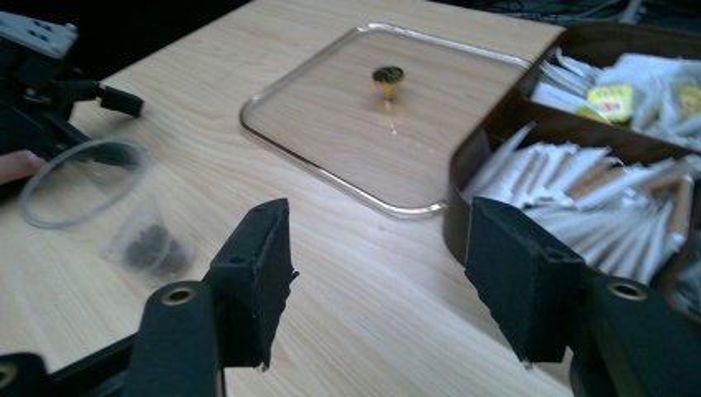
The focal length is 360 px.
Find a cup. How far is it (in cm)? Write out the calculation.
Pixel: (91, 197)
Endpoints: (97, 245), (145, 150)
Size in pixels = sqrt((145 - 97)^2 + (245 - 150)^2) = 106 px
Actual size: about 10.1 cm
Depth = focal length * actual size / size in pixels = 360 * 10.1 / 106 = 34.3 cm
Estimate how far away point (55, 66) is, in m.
0.294
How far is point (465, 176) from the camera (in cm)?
24.2
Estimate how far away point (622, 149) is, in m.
0.242
